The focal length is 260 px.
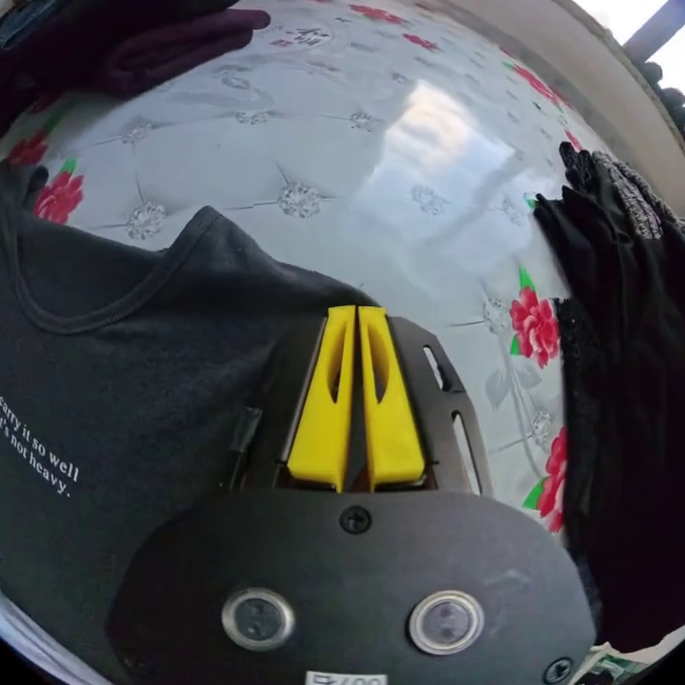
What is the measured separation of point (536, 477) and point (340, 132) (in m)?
0.45

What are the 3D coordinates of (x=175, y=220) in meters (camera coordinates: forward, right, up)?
(0.185, -0.143, 0.100)

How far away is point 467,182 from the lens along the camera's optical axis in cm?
26.7

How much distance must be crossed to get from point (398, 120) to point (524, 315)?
287mm

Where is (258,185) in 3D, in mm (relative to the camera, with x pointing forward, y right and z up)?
(206, -77, 140)

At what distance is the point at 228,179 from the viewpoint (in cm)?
20.0

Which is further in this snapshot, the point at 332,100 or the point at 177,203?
the point at 332,100

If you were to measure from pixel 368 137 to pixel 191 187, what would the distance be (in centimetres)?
19.9

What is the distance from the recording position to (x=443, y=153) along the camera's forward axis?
267mm

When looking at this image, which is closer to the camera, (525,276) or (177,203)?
(177,203)

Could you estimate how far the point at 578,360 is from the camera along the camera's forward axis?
0.861 feet

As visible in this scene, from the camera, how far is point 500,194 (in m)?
0.28

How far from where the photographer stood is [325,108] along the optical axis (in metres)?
0.24

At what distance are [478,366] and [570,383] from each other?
0.541 feet

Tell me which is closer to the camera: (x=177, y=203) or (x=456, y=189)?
(x=177, y=203)

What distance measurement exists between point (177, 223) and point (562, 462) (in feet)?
1.60

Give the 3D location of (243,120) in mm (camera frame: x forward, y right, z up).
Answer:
(212, -110, 237)

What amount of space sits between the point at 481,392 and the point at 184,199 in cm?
32.4

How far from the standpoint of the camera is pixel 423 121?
271mm

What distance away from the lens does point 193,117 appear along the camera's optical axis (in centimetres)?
20.0

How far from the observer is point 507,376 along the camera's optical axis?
0.781 feet
